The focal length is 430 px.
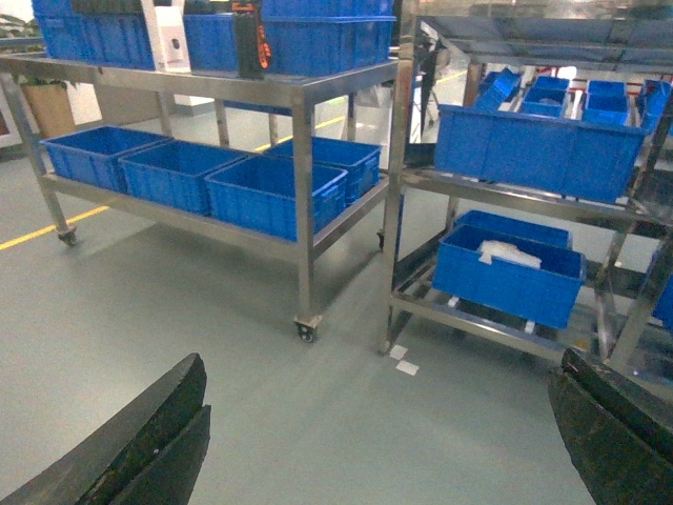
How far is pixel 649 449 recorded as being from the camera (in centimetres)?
7.4

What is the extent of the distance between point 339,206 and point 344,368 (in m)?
0.588

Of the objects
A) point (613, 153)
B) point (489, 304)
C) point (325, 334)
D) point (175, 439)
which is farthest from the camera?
point (325, 334)

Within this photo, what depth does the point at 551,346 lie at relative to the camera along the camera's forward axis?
46.97 inches

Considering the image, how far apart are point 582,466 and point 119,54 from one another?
1.908m

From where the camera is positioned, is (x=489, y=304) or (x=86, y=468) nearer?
(x=86, y=468)

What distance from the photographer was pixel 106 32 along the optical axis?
1.542m

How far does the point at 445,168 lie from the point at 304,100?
0.422m

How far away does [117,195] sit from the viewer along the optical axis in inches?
69.25

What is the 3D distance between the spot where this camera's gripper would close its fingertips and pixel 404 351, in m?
1.492

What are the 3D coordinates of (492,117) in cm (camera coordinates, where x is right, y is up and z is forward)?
(36.2, 36.5, 105.7)

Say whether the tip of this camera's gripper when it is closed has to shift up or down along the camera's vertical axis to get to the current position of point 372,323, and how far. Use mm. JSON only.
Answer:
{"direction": "down", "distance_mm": 215}

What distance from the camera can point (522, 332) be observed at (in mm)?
1239

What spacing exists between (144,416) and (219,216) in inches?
61.27

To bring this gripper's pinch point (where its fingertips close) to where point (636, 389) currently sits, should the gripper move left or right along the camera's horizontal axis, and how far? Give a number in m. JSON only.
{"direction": "right", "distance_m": 0.047}

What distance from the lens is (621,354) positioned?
1089 mm

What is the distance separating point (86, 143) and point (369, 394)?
1789 mm

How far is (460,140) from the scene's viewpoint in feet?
3.686

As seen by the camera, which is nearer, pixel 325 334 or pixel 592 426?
pixel 592 426

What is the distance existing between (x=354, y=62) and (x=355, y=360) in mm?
1031

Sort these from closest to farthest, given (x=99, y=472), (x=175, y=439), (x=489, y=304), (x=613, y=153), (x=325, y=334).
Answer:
(x=99, y=472)
(x=175, y=439)
(x=613, y=153)
(x=489, y=304)
(x=325, y=334)

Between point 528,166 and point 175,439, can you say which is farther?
point 528,166

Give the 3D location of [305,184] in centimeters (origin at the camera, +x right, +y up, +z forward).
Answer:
(-12.3, 23.3, 125.7)

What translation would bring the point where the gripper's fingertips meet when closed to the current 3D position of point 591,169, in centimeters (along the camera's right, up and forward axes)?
(56.5, 24.3, 89.6)

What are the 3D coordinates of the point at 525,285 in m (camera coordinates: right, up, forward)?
(0.528, -0.066, 1.262)

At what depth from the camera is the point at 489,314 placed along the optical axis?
55.62 inches

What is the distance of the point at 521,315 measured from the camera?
130.2cm
